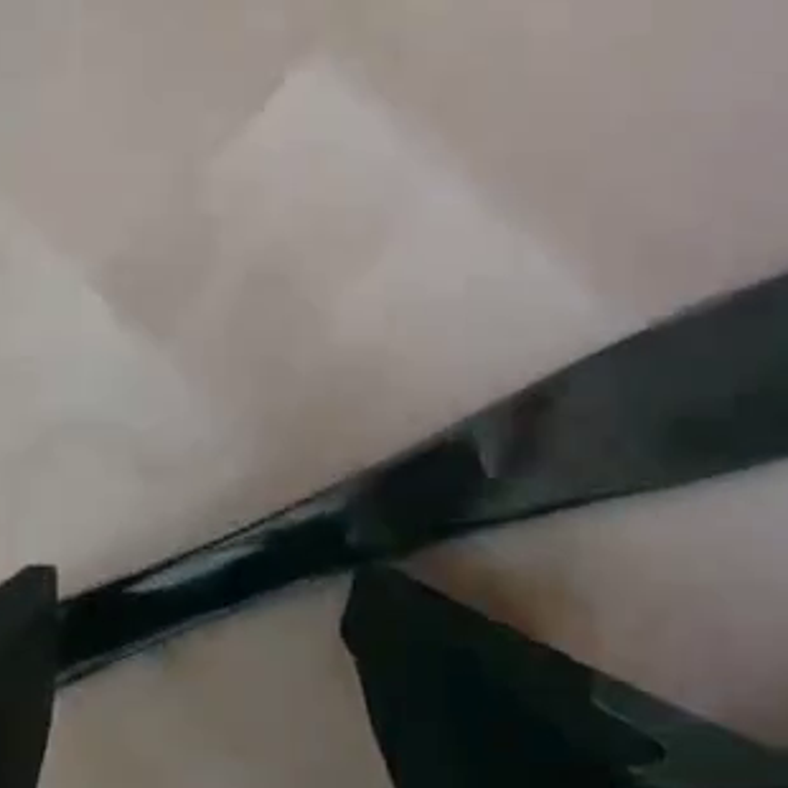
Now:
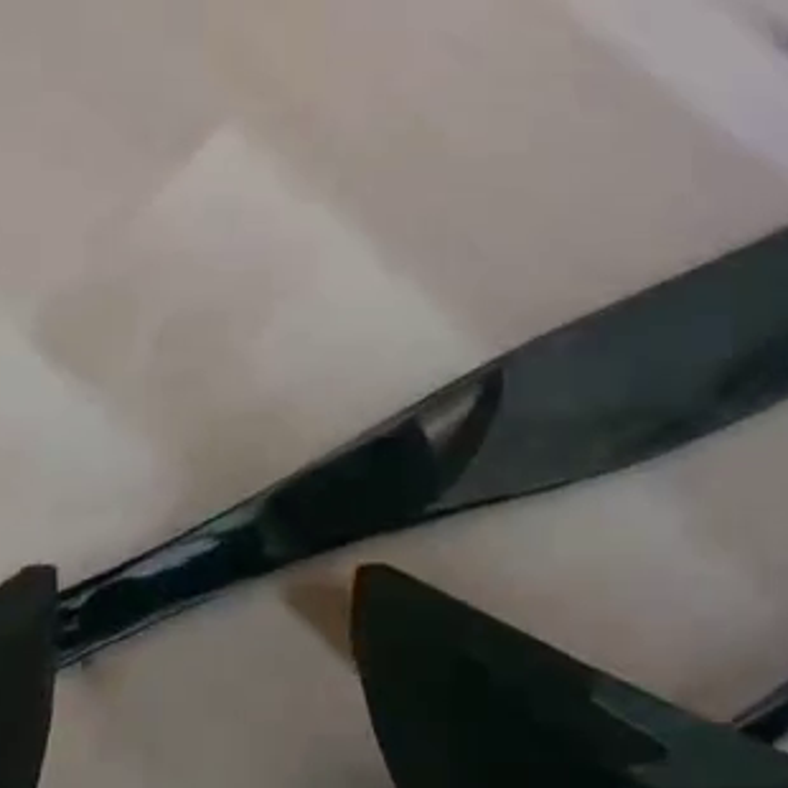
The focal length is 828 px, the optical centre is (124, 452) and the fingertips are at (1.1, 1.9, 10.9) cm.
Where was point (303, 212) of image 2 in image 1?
[396, 154]
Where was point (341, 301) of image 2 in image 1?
[437, 253]
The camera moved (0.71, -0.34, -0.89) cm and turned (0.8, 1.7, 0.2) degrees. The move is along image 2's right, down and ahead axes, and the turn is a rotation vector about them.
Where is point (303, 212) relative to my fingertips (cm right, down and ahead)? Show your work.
Match in image 1: (396, 154)
Lens distortion: small
With the camera's turn undone = (396, 154) rotated by (-0.8, -1.7, -0.2) degrees = (367, 169)
Shift in x = 367 - 303 = 64 px
Pixels from centre = 367 - 124 = 243 px
Depth = (focal length * move right - pixels from centre * move ahead) / shift = (828 * 0.71 - 243 * (-0.89)) / 64 = (587.88 - (-216.27)) / 64 = 804.15 / 64 = 12.6 cm
Right of the camera = (x - centre x) * depth / focal length = (303 - 124) * 12.6 / 828 = 2.7 cm
Down from the camera = (y - centre y) * depth / focal length = (212 - 452) * 12.6 / 828 = -3.7 cm
From the fingertips = (right, down, depth) - fingertips = (2.7, -3.7, 12.6) - (1.1, 1.9, 10.9) = (1.6, -5.6, 1.7) cm
Is that point where the fingertips would close? no
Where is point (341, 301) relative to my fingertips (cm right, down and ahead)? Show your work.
Match in image 1: (437, 253)
Lens distortion: small
With the camera's turn undone = (437, 253) rotated by (-0.8, -1.7, -0.2) degrees = (408, 266)
Shift in x = 408 - 341 = 67 px
Pixels from centre = 408 - 124 = 284 px
Depth = (focal length * move right - pixels from centre * move ahead) / shift = (828 * 0.71 - 284 * (-0.89)) / 67 = (587.88 - (-252.76)) / 67 = 840.64 / 67 = 12.5 cm
Right of the camera = (x - centre x) * depth / focal length = (341 - 124) * 12.5 / 828 = 3.3 cm
Down from the camera = (y - centre y) * depth / focal length = (301 - 452) * 12.5 / 828 = -2.3 cm
From the fingertips = (right, down, depth) - fingertips = (3.3, -2.3, 12.5) - (1.1, 1.9, 10.9) = (2.2, -4.2, 1.6) cm
Is that point where the fingertips would close? no
